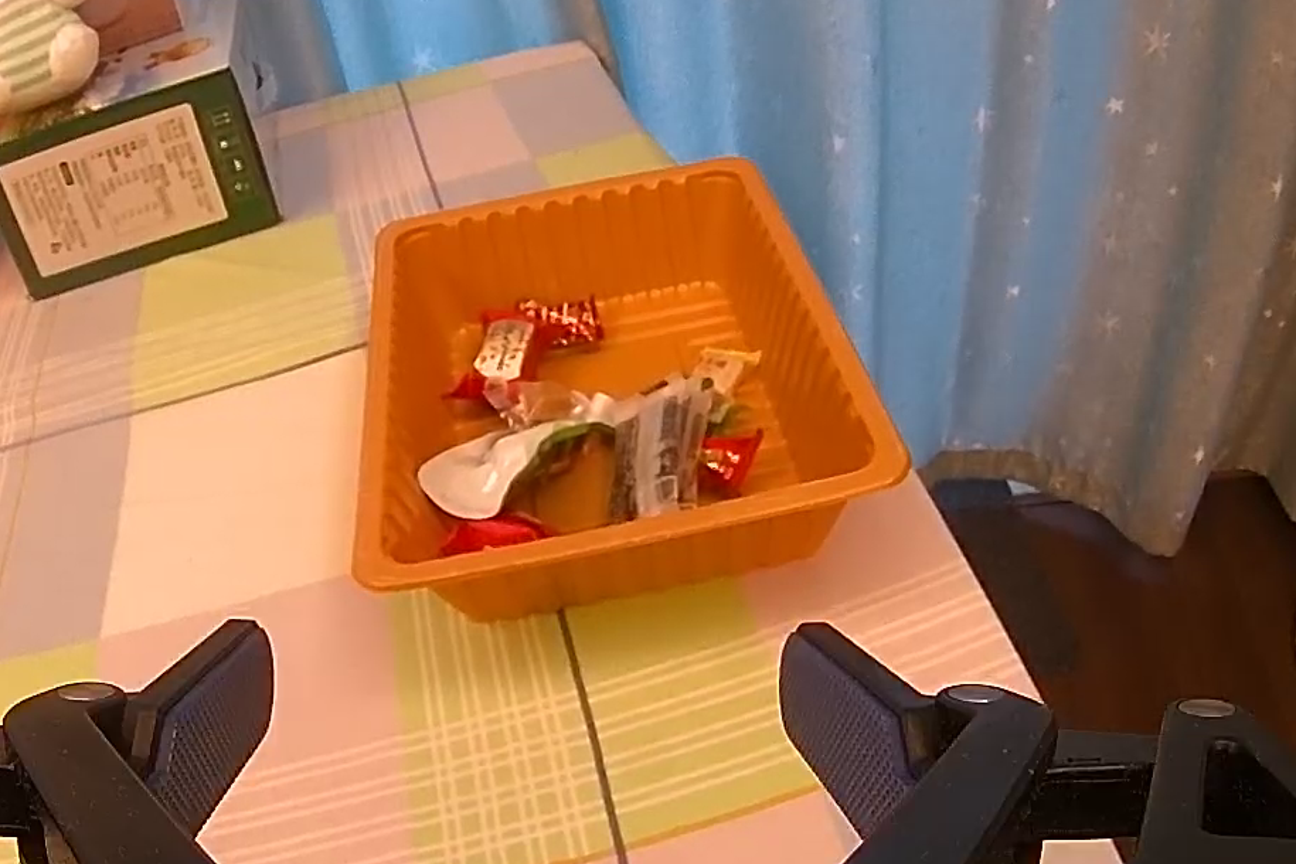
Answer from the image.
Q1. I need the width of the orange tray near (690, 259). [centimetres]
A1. 21.8cm

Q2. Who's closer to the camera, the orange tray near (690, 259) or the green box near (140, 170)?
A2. The orange tray

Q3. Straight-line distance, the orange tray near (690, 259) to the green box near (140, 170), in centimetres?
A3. 39.5cm

